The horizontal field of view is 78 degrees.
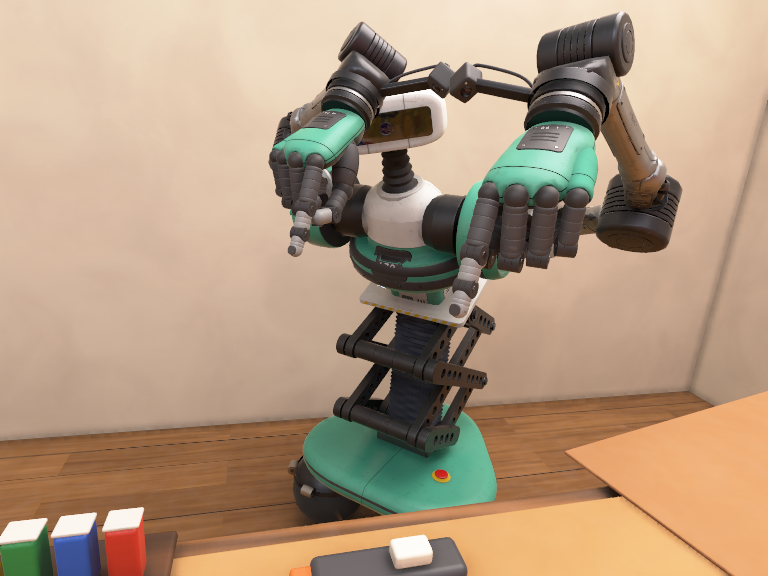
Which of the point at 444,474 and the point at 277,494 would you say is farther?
the point at 277,494

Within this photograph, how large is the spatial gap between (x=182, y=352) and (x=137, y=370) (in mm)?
161

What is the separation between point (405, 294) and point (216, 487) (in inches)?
34.78

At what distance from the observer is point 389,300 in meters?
1.191

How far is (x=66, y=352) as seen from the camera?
158.6cm

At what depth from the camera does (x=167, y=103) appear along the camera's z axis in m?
1.457

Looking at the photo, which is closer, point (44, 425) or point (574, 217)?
point (574, 217)

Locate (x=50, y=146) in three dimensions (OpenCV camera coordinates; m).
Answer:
(-0.991, -0.420, 1.412)

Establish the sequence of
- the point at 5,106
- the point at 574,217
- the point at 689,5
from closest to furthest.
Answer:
the point at 574,217, the point at 5,106, the point at 689,5

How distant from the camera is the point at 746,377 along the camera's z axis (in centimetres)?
209.6

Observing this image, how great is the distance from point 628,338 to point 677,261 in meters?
0.404

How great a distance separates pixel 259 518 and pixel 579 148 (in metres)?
1.365

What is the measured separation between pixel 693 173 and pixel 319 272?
163.4 cm

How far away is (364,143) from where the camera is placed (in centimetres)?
85.9

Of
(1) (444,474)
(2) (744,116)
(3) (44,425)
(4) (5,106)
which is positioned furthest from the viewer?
(2) (744,116)

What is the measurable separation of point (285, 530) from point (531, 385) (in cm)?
188.4

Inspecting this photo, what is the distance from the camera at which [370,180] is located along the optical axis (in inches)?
66.16

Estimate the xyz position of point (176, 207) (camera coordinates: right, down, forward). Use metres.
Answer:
(-0.675, -0.262, 1.546)

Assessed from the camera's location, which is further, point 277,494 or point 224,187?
point 224,187

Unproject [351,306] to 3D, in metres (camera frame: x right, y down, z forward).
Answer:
(-0.123, 0.070, 1.796)

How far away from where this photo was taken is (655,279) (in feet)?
6.979

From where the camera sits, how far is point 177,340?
1667 mm

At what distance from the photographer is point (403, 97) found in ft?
2.699
